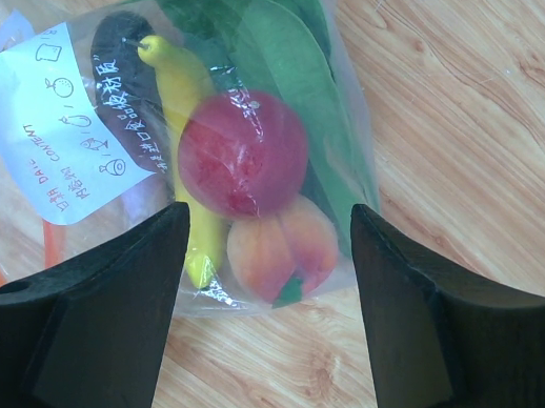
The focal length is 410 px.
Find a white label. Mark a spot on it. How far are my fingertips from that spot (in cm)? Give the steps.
Where the fingertips would meet: at (268, 214), depth: about 14.9 cm
White label: at (23, 99), depth: about 18.0 cm
Forward = object depth - fingertip depth = 18.0 - 14.9 = 3.1 cm
Right of the fingertips: about -11.0 cm
Down from the fingertips: about -4.7 cm
Straight-line distance = sqrt(forward^2 + right^2 + down^2) = sqrt(3.1^2 + (-11.0)^2 + (-4.7)^2) = 12.4 cm
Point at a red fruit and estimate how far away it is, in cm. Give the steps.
Pixel: (243, 144)
Opposite edges: (178, 154), (307, 154)
Apparent size = 307 - 178 = 129 px
Real size: about 7.1 cm
Distance = focal length * real size / apparent size = 410 * 7.1 / 129 = 22.6 cm
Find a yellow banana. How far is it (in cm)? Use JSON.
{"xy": [182, 78], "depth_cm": 23.2}
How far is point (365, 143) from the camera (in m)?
0.298
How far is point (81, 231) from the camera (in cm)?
29.2
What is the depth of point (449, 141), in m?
0.338
